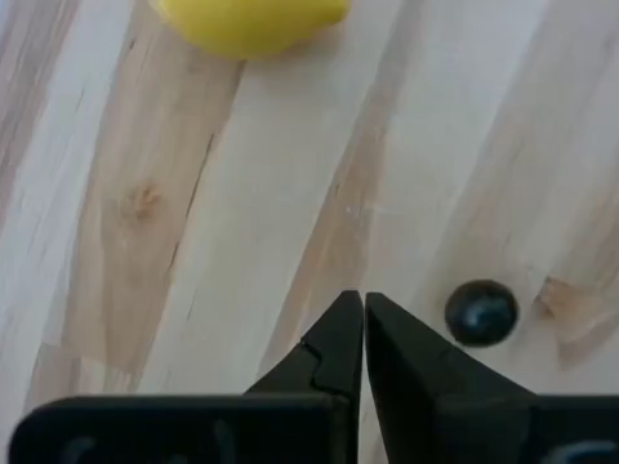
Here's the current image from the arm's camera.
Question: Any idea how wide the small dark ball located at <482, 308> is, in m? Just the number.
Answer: 0.03

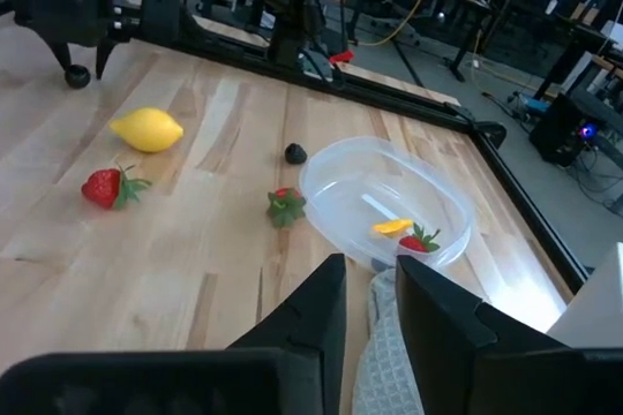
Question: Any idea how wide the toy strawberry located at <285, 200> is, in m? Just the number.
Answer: 0.03

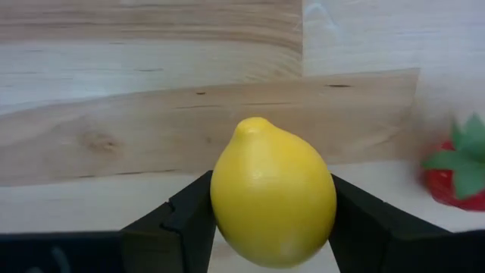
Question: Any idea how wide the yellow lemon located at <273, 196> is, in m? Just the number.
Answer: 0.04

